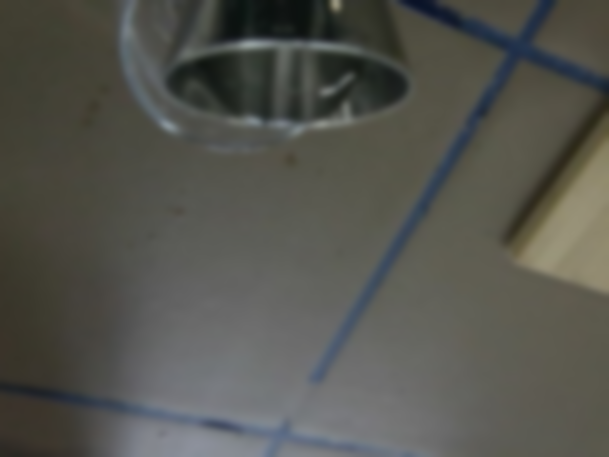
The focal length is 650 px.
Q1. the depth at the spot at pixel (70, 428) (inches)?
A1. 22.1 inches

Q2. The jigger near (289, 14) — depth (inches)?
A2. 6.1 inches

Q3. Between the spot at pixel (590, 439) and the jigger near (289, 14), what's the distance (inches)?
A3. 25.3 inches

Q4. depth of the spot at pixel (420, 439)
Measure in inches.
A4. 24.6 inches

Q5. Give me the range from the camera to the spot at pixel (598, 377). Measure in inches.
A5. 23.7 inches

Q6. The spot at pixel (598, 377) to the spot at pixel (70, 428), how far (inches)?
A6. 18.6 inches

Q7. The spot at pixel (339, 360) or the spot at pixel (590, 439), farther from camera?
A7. the spot at pixel (590, 439)

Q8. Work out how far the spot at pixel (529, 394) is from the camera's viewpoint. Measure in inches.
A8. 23.8 inches

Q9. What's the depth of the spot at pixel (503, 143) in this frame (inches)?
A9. 17.3 inches

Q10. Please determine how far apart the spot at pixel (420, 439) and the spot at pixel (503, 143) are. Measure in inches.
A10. 12.6 inches

